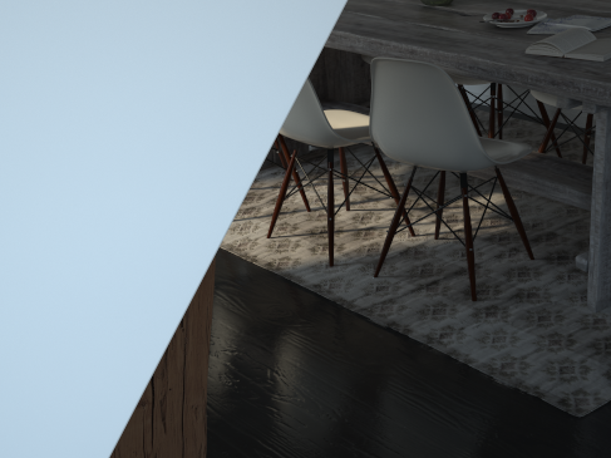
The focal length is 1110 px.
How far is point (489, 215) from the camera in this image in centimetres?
433

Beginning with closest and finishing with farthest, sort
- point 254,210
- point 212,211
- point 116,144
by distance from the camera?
1. point 116,144
2. point 212,211
3. point 254,210

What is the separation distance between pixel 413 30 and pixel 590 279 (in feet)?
3.34

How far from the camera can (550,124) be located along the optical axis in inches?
174

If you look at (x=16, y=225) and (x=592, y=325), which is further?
(x=592, y=325)

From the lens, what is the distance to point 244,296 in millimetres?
3790

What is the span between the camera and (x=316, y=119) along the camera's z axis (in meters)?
3.79

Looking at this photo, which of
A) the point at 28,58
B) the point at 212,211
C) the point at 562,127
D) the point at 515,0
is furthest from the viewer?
the point at 562,127

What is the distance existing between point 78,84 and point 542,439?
2.46m

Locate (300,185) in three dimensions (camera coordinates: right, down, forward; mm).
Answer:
(-21, -173, 4462)

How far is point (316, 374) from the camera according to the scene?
3.25 metres

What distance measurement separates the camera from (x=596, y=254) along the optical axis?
3.43 meters

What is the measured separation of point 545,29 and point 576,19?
136mm

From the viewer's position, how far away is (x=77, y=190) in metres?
0.62

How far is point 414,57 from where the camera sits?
11.8ft

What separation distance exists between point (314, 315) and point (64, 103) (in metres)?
3.05

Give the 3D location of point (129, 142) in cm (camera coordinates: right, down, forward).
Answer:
(-10, -5, 63)

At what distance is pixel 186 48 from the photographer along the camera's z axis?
0.64 m

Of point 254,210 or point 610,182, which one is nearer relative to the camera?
point 610,182

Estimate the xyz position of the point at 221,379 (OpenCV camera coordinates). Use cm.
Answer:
(-25, 44, 326)

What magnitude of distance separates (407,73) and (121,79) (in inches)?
112

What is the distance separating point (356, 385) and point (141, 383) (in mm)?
2538

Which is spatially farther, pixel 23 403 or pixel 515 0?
pixel 515 0
